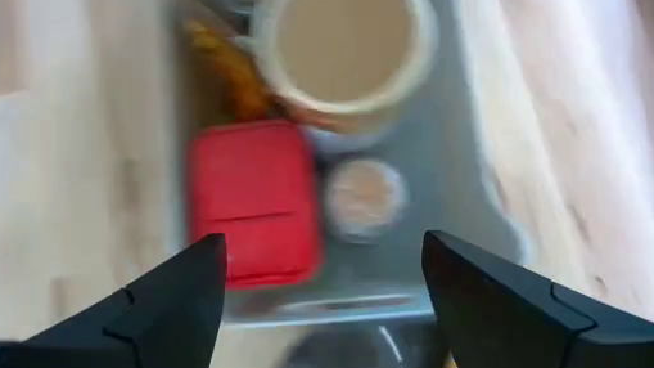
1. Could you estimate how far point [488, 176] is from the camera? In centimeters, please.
Point [488, 176] sits about 24.7cm away.
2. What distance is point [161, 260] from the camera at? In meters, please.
Around 0.246m.
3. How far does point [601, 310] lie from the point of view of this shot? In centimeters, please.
Depth: 6.9cm.
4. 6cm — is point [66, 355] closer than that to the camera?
yes
